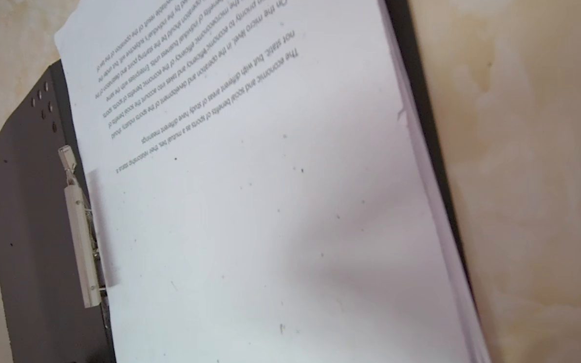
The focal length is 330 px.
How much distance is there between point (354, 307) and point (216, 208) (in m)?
0.081

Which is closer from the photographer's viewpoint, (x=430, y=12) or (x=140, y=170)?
(x=430, y=12)

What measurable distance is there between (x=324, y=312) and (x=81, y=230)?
0.535 feet

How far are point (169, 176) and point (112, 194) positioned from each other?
59 millimetres

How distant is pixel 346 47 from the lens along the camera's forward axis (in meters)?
0.116

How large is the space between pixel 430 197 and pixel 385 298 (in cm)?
3.6

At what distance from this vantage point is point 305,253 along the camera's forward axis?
0.129 metres

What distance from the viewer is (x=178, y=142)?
0.181 meters

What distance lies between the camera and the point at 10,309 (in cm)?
38.0

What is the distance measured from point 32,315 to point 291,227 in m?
0.331

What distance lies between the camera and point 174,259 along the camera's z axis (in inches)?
7.26

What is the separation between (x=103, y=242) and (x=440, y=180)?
0.710ft

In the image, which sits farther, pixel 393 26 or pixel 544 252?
pixel 393 26

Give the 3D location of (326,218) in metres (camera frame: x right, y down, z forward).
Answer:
(0.014, 0.014, 0.123)

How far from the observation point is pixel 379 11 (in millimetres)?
108

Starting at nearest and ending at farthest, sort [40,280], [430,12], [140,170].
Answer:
[430,12] < [140,170] < [40,280]

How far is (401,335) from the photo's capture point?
0.102 metres

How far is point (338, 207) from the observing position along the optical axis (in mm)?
119

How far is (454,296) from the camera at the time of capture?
0.299ft

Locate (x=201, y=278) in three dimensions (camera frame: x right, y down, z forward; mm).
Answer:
(-44, 47, 170)

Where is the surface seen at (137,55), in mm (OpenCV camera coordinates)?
(-81, -63, 202)

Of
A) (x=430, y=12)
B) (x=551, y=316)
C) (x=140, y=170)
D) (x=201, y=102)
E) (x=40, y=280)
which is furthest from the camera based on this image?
(x=40, y=280)

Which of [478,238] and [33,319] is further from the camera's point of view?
[33,319]
